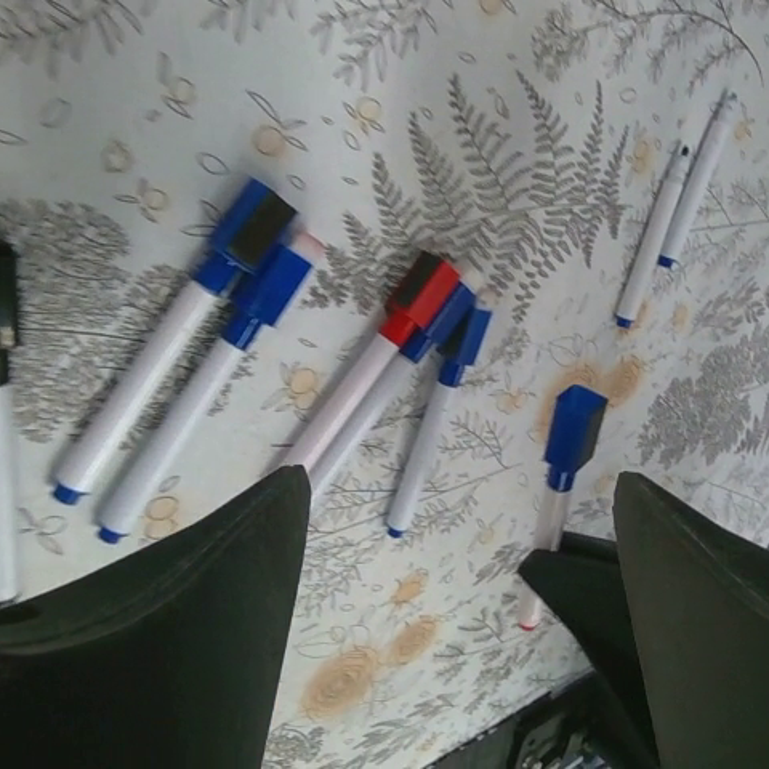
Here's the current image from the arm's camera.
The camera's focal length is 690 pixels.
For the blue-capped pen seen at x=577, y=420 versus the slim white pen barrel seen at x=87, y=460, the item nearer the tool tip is the blue-capped pen.
